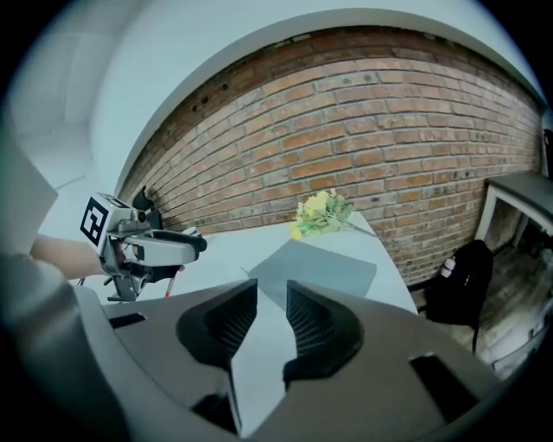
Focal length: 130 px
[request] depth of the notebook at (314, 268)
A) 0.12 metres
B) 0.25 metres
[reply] B)
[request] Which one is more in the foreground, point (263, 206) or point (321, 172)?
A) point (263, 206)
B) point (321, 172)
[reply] B)
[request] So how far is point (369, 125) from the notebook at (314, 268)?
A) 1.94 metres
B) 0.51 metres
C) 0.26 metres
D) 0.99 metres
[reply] B)
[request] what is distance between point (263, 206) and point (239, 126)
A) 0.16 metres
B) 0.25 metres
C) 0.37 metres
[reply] C)
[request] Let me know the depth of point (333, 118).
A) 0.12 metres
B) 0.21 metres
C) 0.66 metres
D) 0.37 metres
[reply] D)
